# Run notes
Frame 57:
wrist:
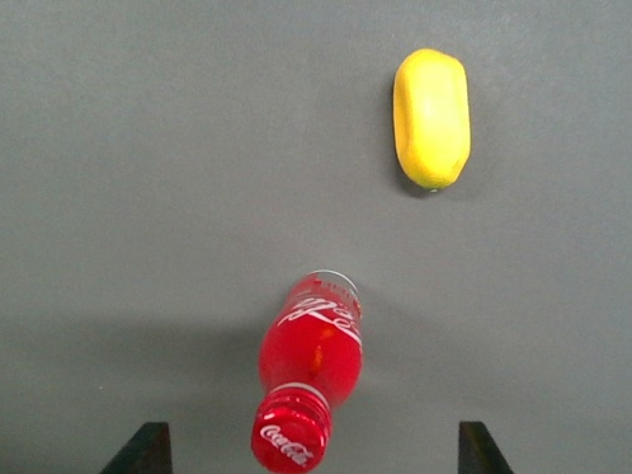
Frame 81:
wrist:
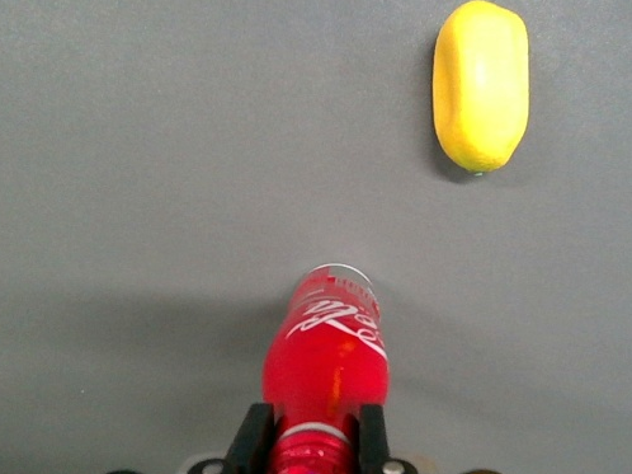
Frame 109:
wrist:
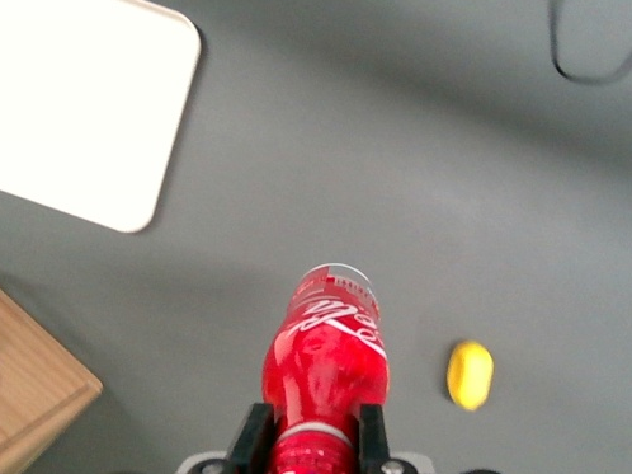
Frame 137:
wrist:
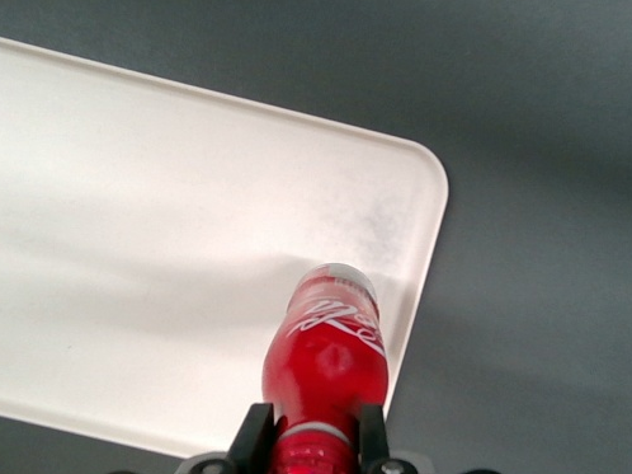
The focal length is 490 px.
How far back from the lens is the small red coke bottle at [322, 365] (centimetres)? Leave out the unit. 16.5
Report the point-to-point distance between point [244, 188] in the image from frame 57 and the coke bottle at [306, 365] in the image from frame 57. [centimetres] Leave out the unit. 17.0
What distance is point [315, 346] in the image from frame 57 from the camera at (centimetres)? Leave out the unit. 21.8
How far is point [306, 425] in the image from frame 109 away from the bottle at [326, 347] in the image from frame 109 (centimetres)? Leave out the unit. 4.1
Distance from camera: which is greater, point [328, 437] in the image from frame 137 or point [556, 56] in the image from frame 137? point [556, 56] in the image from frame 137
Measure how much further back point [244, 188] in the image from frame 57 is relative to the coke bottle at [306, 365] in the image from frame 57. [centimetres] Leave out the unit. 13.9
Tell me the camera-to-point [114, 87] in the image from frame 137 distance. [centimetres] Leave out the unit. 34.9
